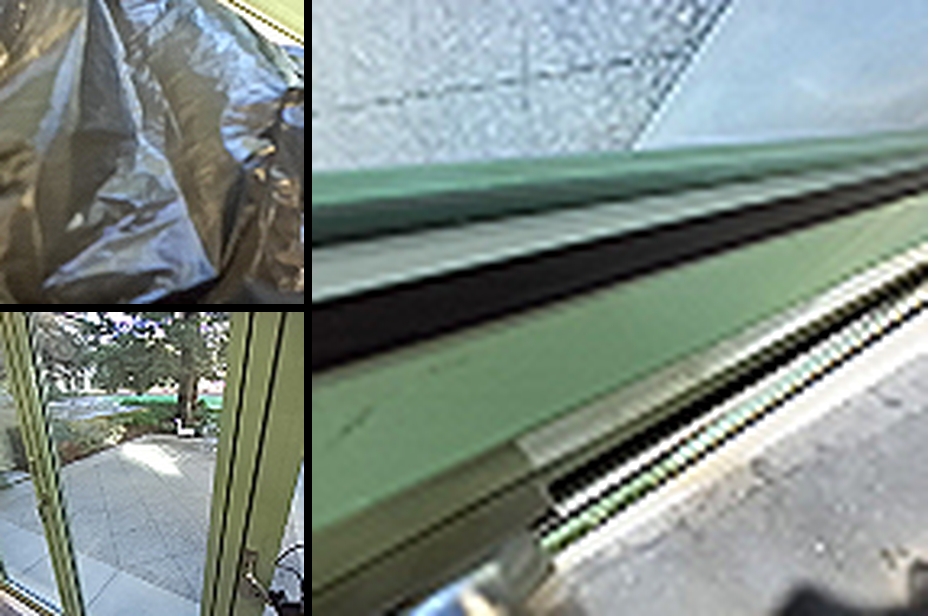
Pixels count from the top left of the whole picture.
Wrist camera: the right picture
does the spot at <419, 402> exceed 20 in in distance from the camera
(Y/N)
N
does the green frame member located at <400, 409> exceed 14 in in distance from the camera
(Y/N)
N
does the spot at <590, 49> exceed 20 in in distance from the camera
(Y/N)
Y
does the spot at <433, 69> exceed 30 in in distance from the camera
(Y/N)
Y
does the spot at <315, 442> exceed 4 in in distance from the camera
(Y/N)
Y
does the spot at <766, 514> exceed 30 in in distance from the camera
(Y/N)
Y
